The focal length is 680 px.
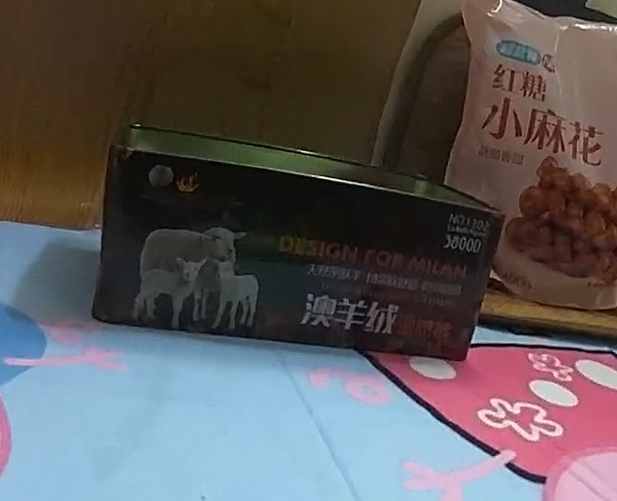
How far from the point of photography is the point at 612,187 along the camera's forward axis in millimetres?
490

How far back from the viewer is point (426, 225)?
34.0cm

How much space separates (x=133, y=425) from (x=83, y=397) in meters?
0.025

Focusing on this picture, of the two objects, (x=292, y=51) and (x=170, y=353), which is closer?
(x=170, y=353)

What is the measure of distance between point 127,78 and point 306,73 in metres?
0.133

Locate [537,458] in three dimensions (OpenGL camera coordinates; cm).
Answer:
(10.1, -9.0, -27.5)

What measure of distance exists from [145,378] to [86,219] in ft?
0.791

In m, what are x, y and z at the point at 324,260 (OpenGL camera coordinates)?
(0.008, -0.005, -0.333)

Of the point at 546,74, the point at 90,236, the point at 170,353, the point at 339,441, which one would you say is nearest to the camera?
the point at 339,441

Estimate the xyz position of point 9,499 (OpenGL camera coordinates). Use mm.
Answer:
(-93, -73, -183)

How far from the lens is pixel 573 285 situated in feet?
1.653

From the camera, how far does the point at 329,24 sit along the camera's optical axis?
491 millimetres

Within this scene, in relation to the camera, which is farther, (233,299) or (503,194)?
(503,194)

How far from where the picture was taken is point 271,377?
299 millimetres

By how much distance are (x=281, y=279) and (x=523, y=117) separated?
261mm

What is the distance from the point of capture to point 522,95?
487 mm

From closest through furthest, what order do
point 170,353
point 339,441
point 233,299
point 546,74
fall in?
point 339,441 < point 170,353 < point 233,299 < point 546,74

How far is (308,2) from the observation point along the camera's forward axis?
1.573 feet

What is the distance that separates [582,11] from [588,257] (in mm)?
233

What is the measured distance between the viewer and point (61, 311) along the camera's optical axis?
31.9 centimetres

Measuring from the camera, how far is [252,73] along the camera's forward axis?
0.495m

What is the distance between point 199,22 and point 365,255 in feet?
0.787

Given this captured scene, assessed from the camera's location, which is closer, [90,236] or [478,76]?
[90,236]
